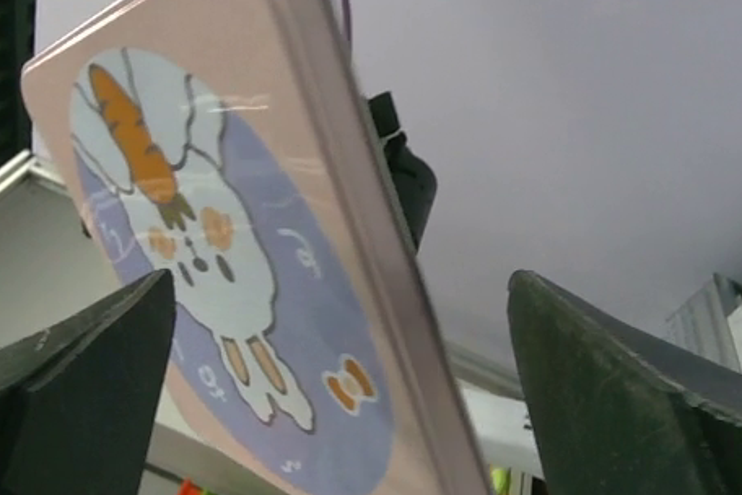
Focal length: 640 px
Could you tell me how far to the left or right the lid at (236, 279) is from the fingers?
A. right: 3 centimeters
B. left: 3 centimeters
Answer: B. left: 3 centimeters
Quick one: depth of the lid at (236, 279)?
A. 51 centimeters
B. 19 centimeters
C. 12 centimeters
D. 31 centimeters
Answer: B. 19 centimeters
